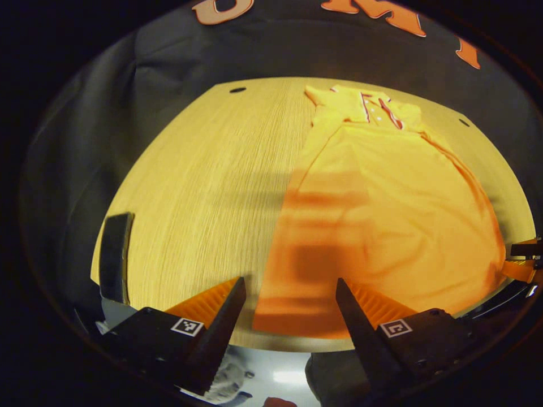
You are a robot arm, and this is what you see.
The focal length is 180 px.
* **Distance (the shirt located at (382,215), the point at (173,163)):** 15.3 inches.
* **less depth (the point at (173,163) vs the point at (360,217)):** The point at (360,217).
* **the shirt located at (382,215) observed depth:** 8.0 inches.
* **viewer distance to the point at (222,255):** 8.3 inches.
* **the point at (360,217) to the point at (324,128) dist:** 8.9 inches.
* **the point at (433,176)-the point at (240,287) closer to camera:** The point at (240,287).
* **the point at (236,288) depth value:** 4.7 inches.
